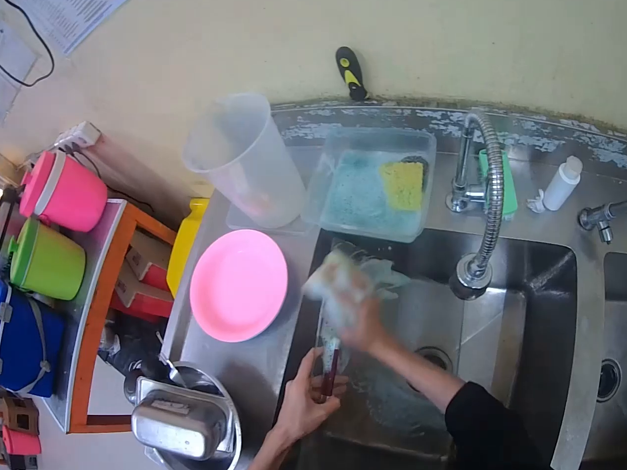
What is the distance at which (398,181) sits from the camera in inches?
18.81

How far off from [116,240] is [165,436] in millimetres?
706

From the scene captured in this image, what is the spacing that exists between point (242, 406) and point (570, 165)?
0.65m

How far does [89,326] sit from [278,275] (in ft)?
2.38

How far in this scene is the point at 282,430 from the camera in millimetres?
335

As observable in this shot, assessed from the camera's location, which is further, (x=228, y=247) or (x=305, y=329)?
(x=228, y=247)

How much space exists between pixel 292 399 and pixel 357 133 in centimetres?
46.1

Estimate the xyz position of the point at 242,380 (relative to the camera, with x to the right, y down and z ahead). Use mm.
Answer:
(-124, 246, 467)

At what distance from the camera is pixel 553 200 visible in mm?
389

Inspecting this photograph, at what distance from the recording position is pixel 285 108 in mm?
527

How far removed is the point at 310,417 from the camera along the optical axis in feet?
1.15

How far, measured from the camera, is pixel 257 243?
51.4 cm

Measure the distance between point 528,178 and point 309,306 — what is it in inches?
17.96

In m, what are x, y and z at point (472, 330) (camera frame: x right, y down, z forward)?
(0.389, 0.236, 0.655)

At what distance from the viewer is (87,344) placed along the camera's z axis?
0.72m

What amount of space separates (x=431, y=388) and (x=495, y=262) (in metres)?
0.46

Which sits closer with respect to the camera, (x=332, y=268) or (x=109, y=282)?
(x=332, y=268)

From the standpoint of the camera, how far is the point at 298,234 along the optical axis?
0.55 meters

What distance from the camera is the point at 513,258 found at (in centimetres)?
70.0

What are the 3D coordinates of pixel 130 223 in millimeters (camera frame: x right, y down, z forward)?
(-596, -40, 865)

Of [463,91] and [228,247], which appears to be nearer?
[463,91]
